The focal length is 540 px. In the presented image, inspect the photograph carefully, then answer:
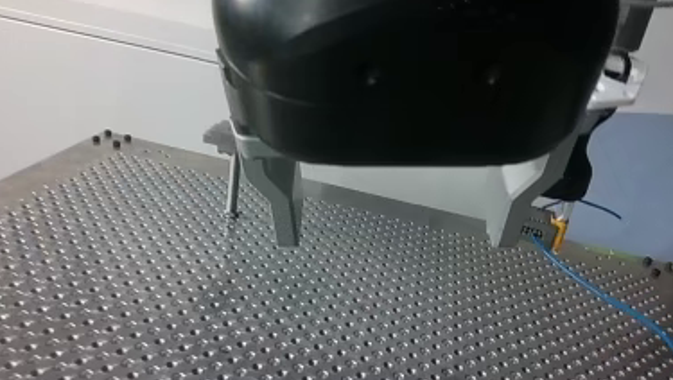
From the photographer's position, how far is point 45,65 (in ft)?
4.280

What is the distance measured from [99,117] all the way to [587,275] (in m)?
1.130

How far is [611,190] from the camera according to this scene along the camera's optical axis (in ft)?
2.928

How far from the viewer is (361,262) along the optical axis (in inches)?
23.38

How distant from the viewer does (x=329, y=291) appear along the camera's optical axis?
0.533 meters

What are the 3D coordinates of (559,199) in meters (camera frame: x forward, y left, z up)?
(0.449, -0.185, -0.008)

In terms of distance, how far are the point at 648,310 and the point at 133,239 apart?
563 millimetres

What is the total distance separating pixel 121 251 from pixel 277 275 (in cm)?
15.2

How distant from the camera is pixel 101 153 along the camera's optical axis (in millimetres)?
740

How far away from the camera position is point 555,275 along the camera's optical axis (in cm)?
63.7

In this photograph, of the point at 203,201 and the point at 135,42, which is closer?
the point at 203,201

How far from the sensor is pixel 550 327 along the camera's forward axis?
0.536 metres

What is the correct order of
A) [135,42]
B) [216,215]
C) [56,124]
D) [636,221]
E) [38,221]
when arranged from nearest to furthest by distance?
[38,221], [216,215], [636,221], [135,42], [56,124]

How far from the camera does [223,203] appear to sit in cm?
66.9

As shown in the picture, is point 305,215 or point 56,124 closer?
point 305,215

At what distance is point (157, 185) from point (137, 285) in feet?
0.705

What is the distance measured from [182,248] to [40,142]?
1016 mm

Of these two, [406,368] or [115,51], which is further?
[115,51]

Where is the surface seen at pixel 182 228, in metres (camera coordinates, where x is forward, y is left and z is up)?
(0.599, 0.167, -0.042)

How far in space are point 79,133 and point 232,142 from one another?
948 mm

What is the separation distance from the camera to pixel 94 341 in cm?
42.2

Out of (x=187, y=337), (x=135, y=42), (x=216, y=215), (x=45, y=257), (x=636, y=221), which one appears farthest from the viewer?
(x=135, y=42)

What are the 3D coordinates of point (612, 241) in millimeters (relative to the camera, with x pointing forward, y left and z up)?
(778, -401, -74)
